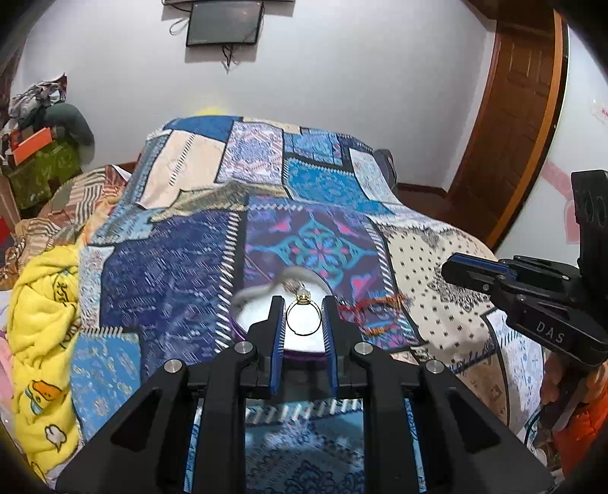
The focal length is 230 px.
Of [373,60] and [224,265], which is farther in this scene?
[373,60]

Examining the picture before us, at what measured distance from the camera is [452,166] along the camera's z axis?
1.863m

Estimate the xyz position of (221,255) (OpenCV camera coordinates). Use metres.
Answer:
(-0.098, 0.012, 0.261)

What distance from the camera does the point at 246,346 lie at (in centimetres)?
7.9

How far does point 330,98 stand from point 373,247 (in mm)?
1353

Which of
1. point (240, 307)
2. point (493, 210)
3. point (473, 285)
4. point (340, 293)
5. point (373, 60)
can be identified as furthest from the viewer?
point (493, 210)

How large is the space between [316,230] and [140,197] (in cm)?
38.8

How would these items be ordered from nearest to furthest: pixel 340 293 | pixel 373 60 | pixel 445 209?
pixel 340 293 → pixel 373 60 → pixel 445 209

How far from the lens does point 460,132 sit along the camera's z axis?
1627 mm

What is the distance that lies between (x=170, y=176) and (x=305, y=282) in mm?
438

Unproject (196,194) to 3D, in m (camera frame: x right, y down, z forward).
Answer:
(-0.229, -0.106, 0.450)

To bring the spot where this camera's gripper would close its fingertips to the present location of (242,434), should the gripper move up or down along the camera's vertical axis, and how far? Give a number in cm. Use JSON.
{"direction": "down", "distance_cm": 1.6}

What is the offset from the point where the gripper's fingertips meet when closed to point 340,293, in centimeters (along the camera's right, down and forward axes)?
(4.2, 2.2, 13.5)

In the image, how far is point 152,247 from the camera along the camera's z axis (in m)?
0.263

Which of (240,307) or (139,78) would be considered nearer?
(240,307)

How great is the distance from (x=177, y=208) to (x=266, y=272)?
24.1 centimetres

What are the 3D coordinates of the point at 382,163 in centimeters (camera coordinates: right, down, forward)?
(54.8, -56.8, 151.1)

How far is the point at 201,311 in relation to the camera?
207mm

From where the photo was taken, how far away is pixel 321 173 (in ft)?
2.135

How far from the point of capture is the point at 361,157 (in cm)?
75.9

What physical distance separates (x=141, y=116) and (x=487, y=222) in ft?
8.719

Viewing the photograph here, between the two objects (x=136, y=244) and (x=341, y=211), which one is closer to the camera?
(x=136, y=244)

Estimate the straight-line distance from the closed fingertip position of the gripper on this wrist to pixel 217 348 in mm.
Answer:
110

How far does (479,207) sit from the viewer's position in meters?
1.599

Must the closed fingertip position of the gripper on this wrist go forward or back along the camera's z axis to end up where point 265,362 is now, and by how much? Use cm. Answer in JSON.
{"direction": "back", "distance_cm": 5.7}

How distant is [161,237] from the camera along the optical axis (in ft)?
0.909

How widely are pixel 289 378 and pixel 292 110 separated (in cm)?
147.3
